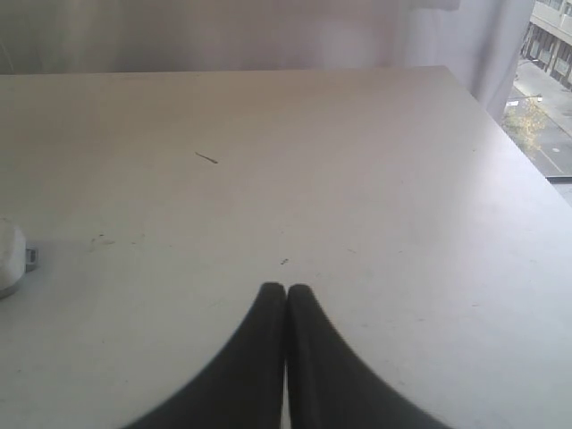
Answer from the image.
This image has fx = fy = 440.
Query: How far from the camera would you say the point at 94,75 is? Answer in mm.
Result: 654 millimeters
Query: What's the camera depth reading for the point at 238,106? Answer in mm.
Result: 556 millimeters
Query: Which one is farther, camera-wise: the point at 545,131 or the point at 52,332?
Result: The point at 545,131
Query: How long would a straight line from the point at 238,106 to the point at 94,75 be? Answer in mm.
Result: 251 millimeters
